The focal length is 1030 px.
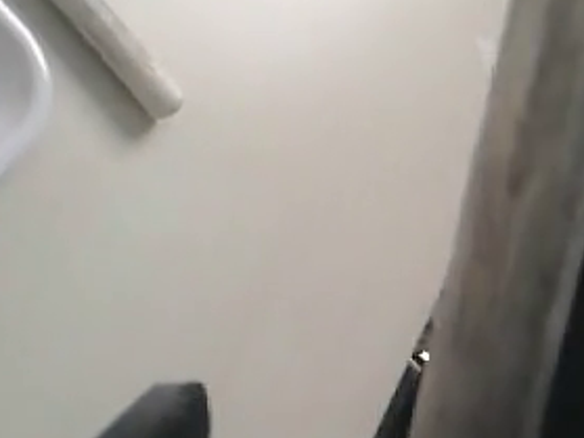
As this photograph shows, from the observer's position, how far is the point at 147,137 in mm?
382

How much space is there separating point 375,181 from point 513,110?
1.217 feet

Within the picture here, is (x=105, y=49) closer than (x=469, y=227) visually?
No

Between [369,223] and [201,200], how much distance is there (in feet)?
0.277

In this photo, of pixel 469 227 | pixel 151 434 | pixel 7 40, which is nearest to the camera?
pixel 469 227

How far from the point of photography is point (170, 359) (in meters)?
0.367

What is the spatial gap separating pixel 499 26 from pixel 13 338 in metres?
0.313

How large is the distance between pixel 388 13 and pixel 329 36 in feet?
0.143

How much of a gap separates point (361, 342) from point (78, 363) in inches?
4.89

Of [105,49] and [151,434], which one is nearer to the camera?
[151,434]

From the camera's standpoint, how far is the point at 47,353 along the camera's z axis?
34.0cm

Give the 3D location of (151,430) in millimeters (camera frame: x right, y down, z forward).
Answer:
(-13, 21, 104)

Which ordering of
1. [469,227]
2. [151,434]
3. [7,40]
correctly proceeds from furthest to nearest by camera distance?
1. [7,40]
2. [151,434]
3. [469,227]

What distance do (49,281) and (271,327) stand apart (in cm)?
8.9

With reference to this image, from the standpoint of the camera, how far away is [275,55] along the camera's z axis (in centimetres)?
42.9

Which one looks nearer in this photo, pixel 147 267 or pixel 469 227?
pixel 469 227

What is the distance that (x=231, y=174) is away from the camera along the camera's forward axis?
1.316 ft

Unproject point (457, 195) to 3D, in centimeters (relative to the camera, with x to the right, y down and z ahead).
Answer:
(7.8, -1.1, 48.2)

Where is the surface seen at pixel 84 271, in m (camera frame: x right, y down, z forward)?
(-0.068, 0.017, 0.355)

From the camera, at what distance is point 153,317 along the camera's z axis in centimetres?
36.6

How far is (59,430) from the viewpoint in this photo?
33.7 cm

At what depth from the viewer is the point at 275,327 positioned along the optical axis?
15.65 inches

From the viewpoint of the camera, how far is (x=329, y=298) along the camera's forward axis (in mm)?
418
